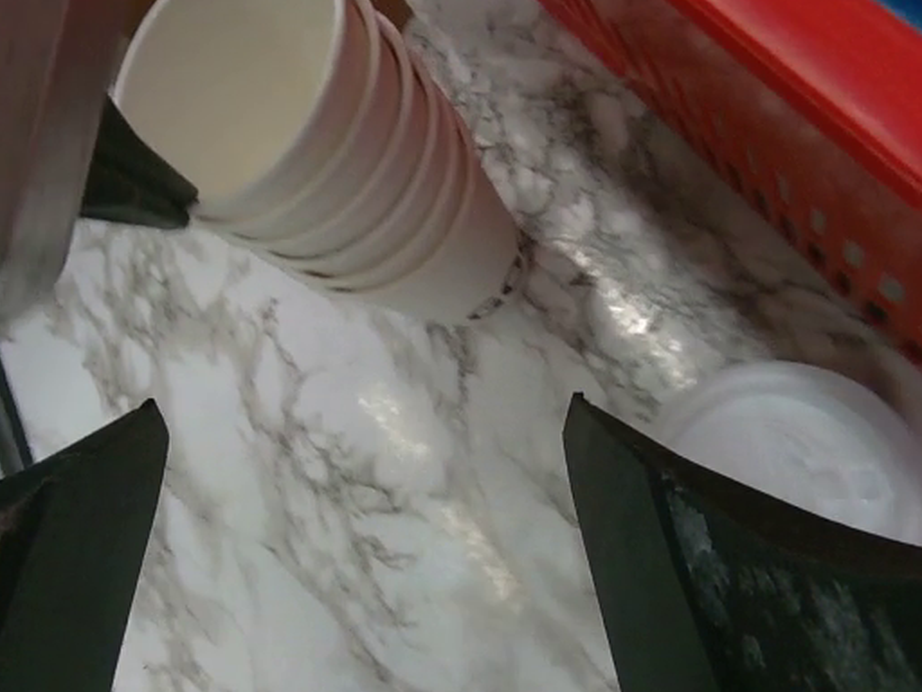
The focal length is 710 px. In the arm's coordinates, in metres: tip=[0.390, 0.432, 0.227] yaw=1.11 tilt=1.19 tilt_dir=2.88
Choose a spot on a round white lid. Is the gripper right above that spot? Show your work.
Round white lid: at (793, 442)
Spot straight below the gripper: (576, 478)
Gap right in the image ≈ 0.089 m
Gap up in the image ≈ 0.007 m
Image right, in the arm's axes = (cos(yaw), sin(yaw)) = (cos(1.11), sin(1.11)) = (0.445, 0.896)
Image up, in the arm's axes = (-sin(yaw), cos(yaw)) = (-0.896, 0.445)
Move = gap right × image right + gap up × image up = 0.089 × (0.445, 0.896) + 0.007 × (-0.896, 0.445) = (0.033, 0.083) m
Target = tip + move = (0.390, 0.432) + (0.033, 0.083) = (0.423, 0.515) m
Length of the move = √(0.033² + 0.083²) = 0.089 m
Lined up (within 0.02 m)? 0.089 ≥ 0.02, so no
